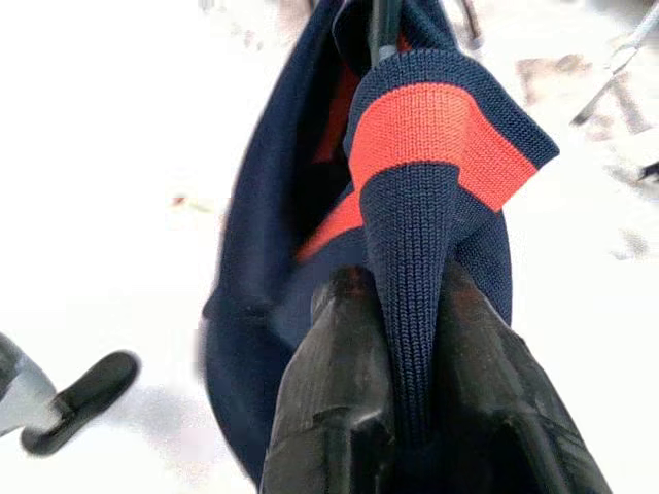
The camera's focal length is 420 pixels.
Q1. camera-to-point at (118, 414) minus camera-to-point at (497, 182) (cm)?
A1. 56.1

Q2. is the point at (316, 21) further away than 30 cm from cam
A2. No.

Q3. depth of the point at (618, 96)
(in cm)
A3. 109.6

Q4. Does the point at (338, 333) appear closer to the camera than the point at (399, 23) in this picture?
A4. Yes.

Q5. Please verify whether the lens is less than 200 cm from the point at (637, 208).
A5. Yes.

